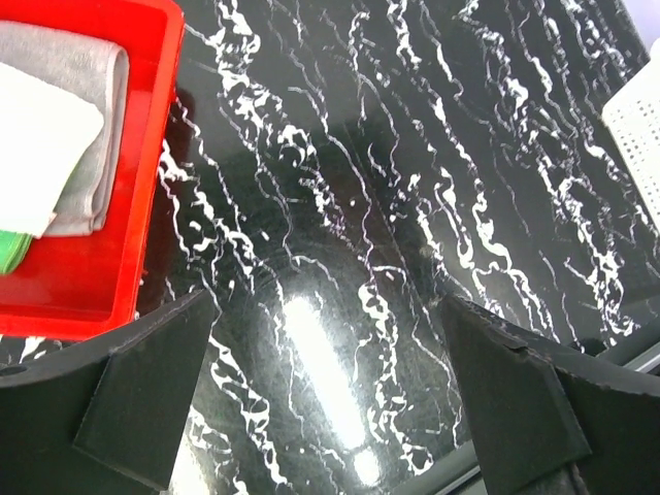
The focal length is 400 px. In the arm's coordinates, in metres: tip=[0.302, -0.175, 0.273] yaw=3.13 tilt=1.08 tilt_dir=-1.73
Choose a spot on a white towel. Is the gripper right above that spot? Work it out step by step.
White towel: at (48, 126)
Spot straight below the gripper: (259, 320)
Offset right in the image: about -0.180 m
Offset up in the image: about 0.148 m
Image right, in the arm's axes = (cos(yaw), sin(yaw)) = (cos(3.13), sin(3.13)) = (-1.000, 0.012)
Image up, in the arm's axes = (-sin(yaw), cos(yaw)) = (-0.012, -1.000)
Move = offset right * image right + offset up * image up = -0.180 * (-1.000, 0.012) + 0.148 * (-0.012, -1.000) = (0.178, -0.150) m
New position = tip + move = (0.302, -0.175) + (0.178, -0.150) = (0.480, -0.325) m
Distance to move = sqrt(0.178^2 + (-0.150)^2) = 0.233 m
Lined up (within 0.02 m)? 0.233 >= 0.02, so no
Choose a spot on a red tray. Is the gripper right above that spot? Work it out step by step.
Red tray: at (72, 291)
Spot straight below the gripper: (259, 320)
Offset right in the image: about -0.167 m
Offset up in the image: about 0.022 m
Image right, in the arm's axes = (cos(yaw), sin(yaw)) = (cos(3.13), sin(3.13)) = (-1.000, 0.012)
Image up, in the arm's axes = (-sin(yaw), cos(yaw)) = (-0.012, -1.000)
Move = offset right * image right + offset up * image up = -0.167 * (-1.000, 0.012) + 0.022 * (-0.012, -1.000) = (0.167, -0.024) m
New position = tip + move = (0.302, -0.175) + (0.167, -0.024) = (0.469, -0.199) m
Distance to move = sqrt(0.167^2 + (-0.024)^2) = 0.169 m
Lined up (within 0.02 m)? 0.169 >= 0.02, so no
